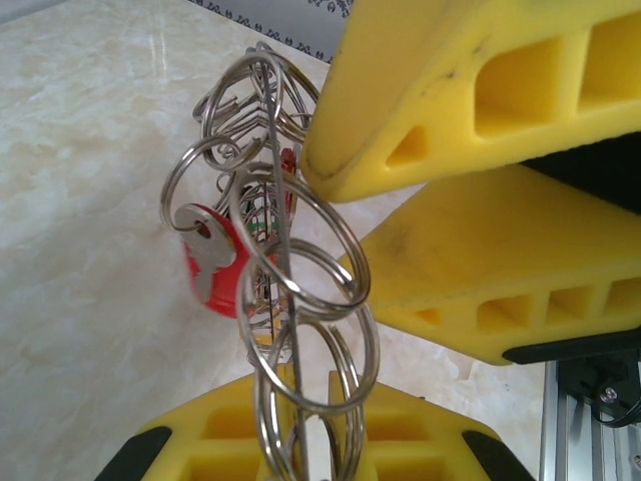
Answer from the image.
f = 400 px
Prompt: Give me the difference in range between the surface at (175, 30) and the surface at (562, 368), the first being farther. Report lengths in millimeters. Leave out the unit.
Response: 208

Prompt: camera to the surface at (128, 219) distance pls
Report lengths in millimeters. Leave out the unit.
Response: 347

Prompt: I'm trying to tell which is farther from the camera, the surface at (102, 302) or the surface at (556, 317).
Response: surface at (102, 302)

